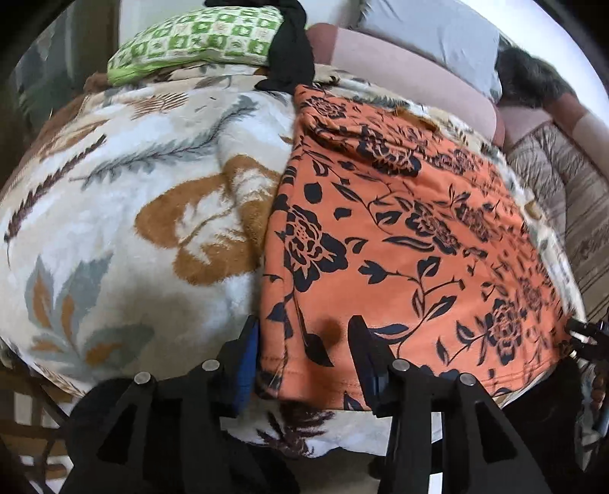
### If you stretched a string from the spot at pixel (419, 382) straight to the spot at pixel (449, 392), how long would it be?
approx. 1.4 centimeters

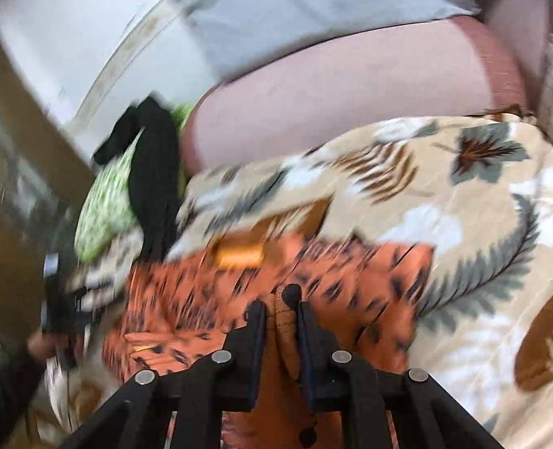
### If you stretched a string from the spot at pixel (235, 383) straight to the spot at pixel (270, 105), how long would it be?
approx. 47.9 centimeters

